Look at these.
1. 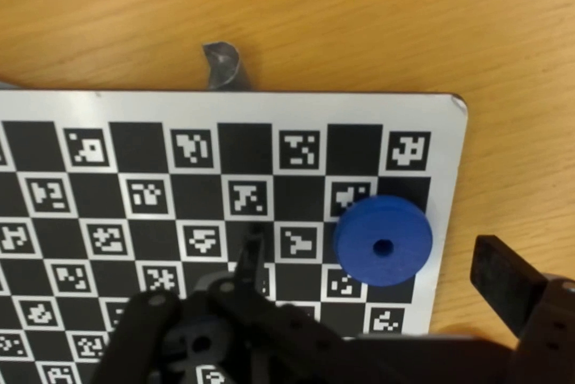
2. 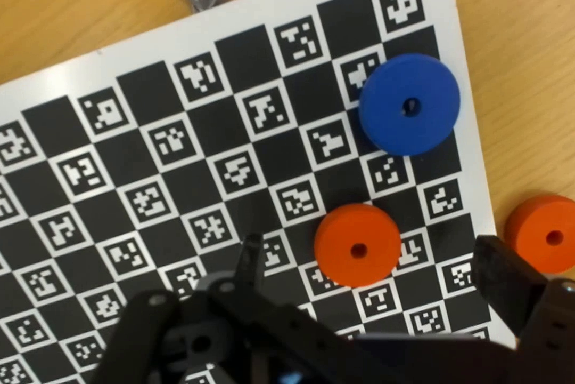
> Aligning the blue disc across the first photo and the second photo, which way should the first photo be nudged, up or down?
up
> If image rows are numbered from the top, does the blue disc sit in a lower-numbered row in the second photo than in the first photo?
yes
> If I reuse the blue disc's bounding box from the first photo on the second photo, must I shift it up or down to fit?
up
